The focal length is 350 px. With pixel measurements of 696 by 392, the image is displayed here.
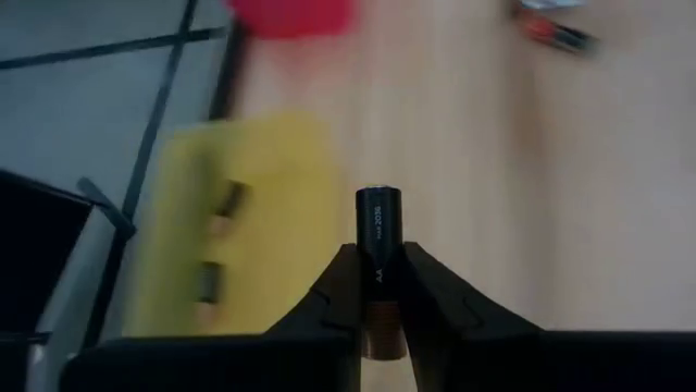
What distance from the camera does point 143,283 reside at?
0.23 m

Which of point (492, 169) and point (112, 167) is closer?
point (492, 169)

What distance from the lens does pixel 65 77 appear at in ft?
5.91

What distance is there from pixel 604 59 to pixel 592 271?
0.517 ft

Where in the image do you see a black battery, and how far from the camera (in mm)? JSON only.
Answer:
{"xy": [380, 222], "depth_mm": 102}

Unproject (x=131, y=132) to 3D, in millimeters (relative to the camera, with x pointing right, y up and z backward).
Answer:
(-972, 297, -1550)

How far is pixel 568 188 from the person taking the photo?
234 millimetres

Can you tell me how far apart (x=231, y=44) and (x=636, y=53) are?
342mm

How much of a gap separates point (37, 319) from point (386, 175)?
1.62m

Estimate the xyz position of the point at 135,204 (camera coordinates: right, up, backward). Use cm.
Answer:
(-86.6, -2.0, -141.1)

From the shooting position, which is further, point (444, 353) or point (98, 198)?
point (98, 198)

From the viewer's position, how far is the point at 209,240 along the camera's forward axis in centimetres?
29.0

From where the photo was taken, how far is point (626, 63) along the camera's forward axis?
251 millimetres

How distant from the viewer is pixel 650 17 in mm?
257

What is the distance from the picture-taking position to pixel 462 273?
0.23 metres

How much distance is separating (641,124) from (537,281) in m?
0.13

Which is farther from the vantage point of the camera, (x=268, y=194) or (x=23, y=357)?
(x=23, y=357)

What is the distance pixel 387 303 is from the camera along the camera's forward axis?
0.10 m
